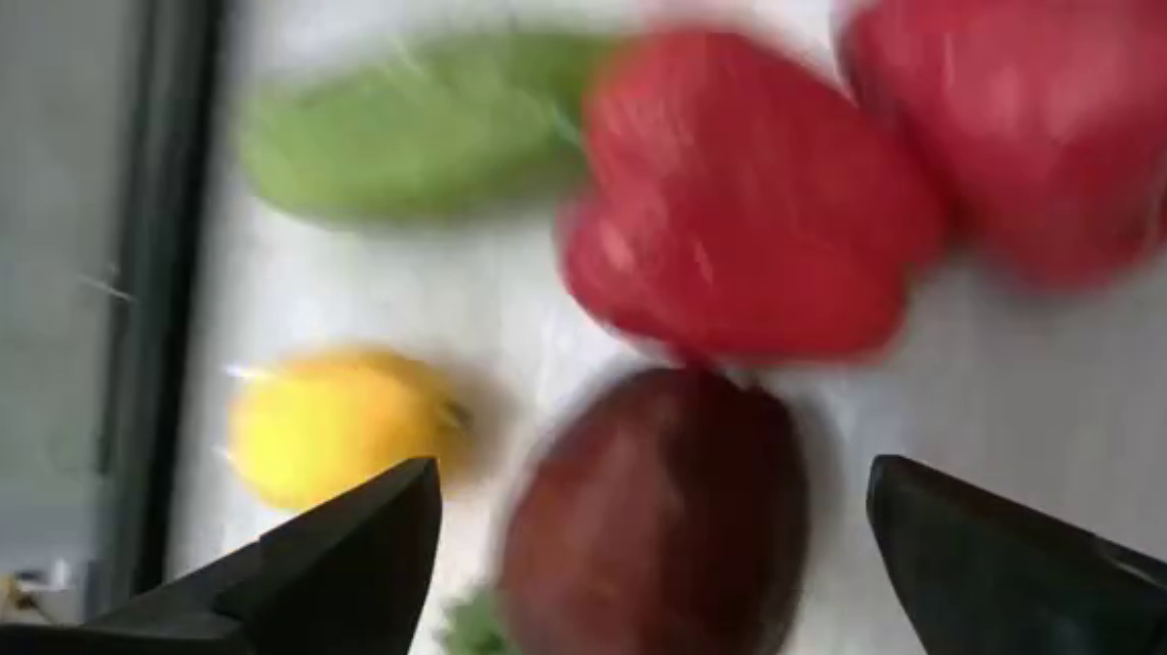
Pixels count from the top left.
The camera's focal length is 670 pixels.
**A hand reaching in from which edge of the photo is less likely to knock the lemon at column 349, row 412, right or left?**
right

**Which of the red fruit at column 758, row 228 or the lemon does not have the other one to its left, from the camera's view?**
the lemon

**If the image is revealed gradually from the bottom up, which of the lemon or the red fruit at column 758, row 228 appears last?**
the red fruit

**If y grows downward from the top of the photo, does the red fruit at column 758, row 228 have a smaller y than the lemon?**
yes

